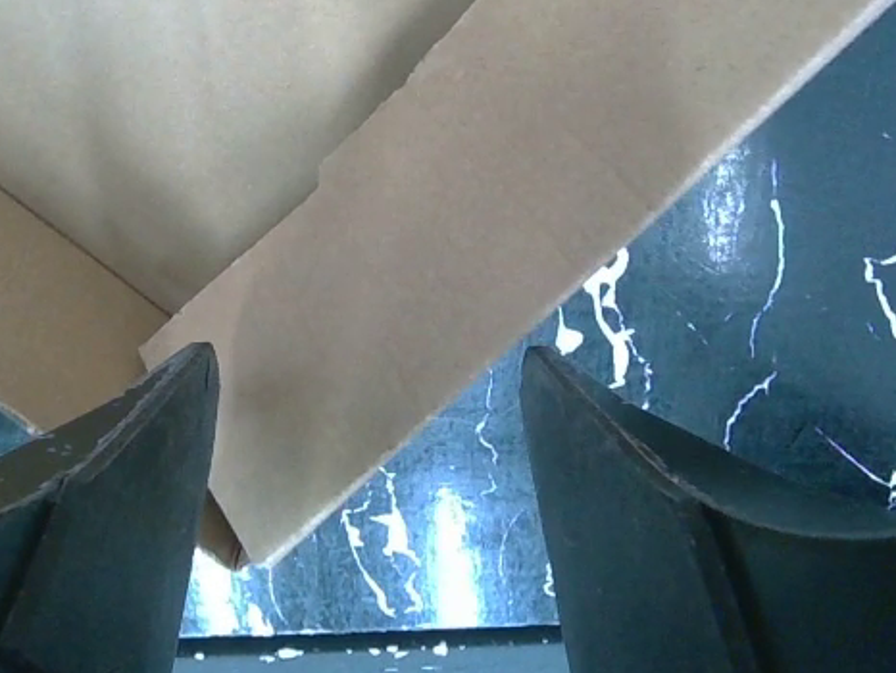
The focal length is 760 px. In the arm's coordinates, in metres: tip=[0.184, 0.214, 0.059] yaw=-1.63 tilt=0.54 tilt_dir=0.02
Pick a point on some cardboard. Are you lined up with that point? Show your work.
Cardboard: pixel (124, 31)
Going straight down, the gripper lands at: (367, 364)
Offset right in the image ≈ -0.059 m
Offset up in the image ≈ 0.063 m
Image right, in the arm's axes = (cos(yaw), sin(yaw)) = (cos(-1.63), sin(-1.63)) = (-0.059, -0.998)
Image up, in the arm's axes = (-sin(yaw), cos(yaw)) = (0.998, -0.059)
Move = offset right × image right + offset up × image up = -0.059 × (-0.059, -0.998) + 0.063 × (0.998, -0.059) = (0.066, 0.055) m
New position = tip + move = (0.184, 0.214) + (0.066, 0.055) = (0.250, 0.269) m
Distance to move = √(0.066² + 0.055²) = 0.086 m
Lined up (within 0.02 m)? 0.086 ≥ 0.02, so no
